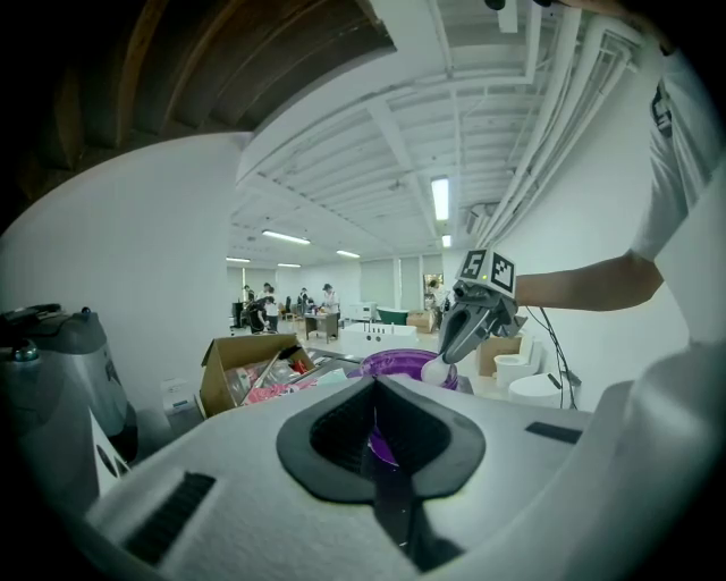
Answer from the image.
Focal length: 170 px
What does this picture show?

A fisheye view from a gripper shows a large white room with a cardboard box, a tub, a person's arm with a second gripper holding a white object, and people working in the background.

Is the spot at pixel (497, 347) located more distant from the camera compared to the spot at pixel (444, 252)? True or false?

False

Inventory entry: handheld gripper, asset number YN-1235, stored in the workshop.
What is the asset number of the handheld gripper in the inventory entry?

The asset number is YN-1235.

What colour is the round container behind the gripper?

The round container is purple.

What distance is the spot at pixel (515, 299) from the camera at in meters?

0.22 m

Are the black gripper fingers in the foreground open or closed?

Closed or nearly closed

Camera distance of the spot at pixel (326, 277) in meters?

5.20 m

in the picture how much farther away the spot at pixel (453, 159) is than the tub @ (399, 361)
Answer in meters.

1.22 m

